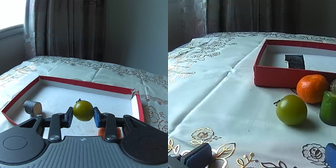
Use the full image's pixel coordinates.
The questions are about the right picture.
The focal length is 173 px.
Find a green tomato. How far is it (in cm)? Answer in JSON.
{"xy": [291, 109], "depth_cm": 18.5}
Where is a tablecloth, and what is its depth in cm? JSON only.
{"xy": [204, 95], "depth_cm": 25.0}
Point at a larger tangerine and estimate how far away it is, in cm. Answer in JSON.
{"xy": [312, 88], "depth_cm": 22.1}
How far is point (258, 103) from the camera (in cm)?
23.5
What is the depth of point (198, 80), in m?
0.296
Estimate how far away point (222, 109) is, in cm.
22.0
